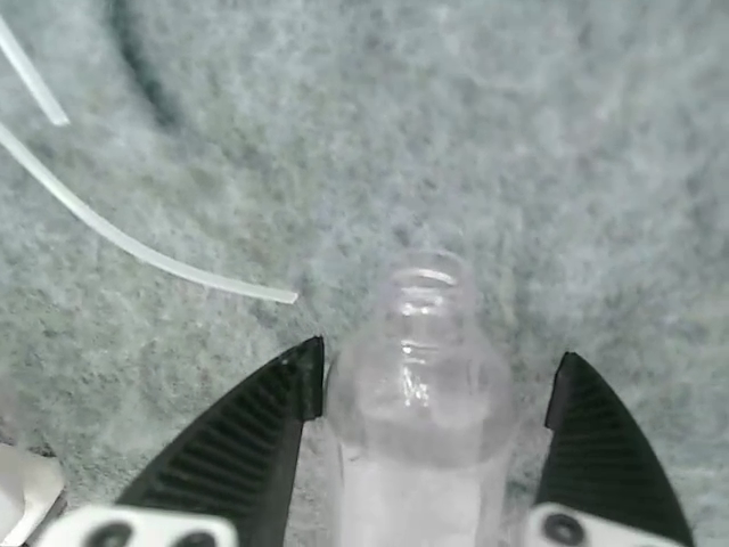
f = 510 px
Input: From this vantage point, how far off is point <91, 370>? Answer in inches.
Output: 6.3 in.
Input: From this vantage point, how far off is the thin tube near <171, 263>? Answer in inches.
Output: 5.3 in.
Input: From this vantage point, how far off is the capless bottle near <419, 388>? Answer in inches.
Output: 4.7 in.
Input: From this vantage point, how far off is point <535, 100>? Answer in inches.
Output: 3.9 in.
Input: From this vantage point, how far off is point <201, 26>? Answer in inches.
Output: 4.2 in.
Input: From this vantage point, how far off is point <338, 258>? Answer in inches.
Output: 4.9 in.
